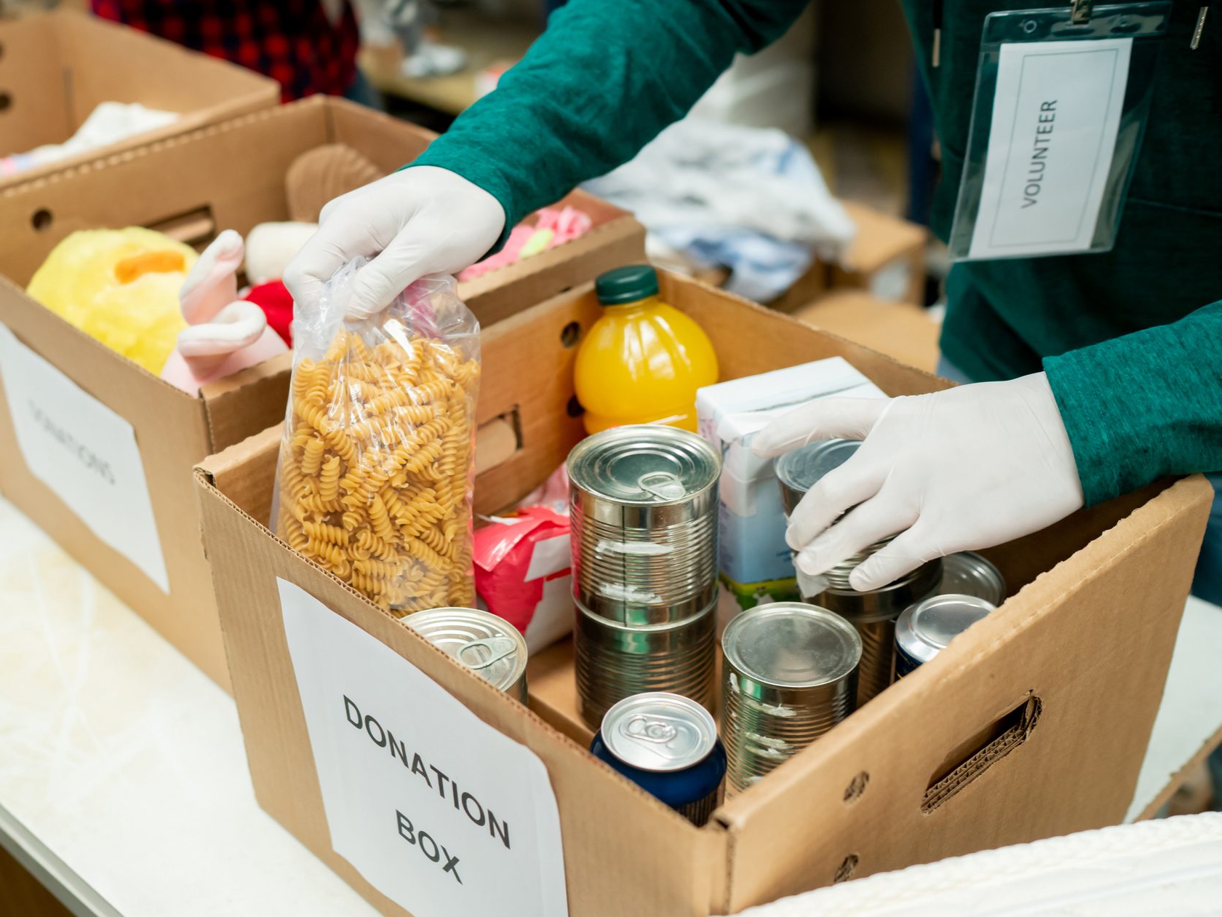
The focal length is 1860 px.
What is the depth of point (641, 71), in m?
1.17
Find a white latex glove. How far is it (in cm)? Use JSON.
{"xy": [928, 477], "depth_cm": 92.4}
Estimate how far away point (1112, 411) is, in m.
0.90
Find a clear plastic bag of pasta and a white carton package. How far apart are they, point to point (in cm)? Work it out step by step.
Clear plastic bag of pasta: pixel (382, 442), depth: about 98.0 cm
White carton package: pixel (757, 475), depth: about 102.5 cm
Offset in the image plane: about 20.4 cm
Depth offset = 102.5 - 98.0 = 4.5 cm
Straight-line distance = sqrt(offset in the image plane^2 + depth offset^2) = sqrt(20.4^2 + 4.5^2) = 20.9 cm
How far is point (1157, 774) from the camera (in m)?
1.08
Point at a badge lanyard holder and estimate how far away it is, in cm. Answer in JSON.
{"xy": [1055, 129], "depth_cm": 107.9}
